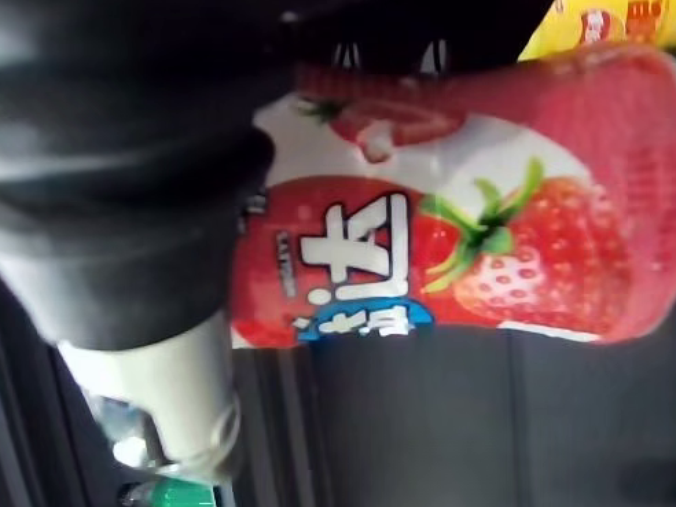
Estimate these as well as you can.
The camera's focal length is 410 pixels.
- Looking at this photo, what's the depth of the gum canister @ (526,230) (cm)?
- 8.2 centimeters
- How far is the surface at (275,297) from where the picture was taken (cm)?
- 8.7 centimeters
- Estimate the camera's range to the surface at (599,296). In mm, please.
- 87 millimeters
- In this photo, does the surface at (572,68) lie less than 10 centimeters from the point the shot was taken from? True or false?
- True
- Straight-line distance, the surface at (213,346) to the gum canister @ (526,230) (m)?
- 0.062 meters
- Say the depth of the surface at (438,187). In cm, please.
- 8.0 centimeters
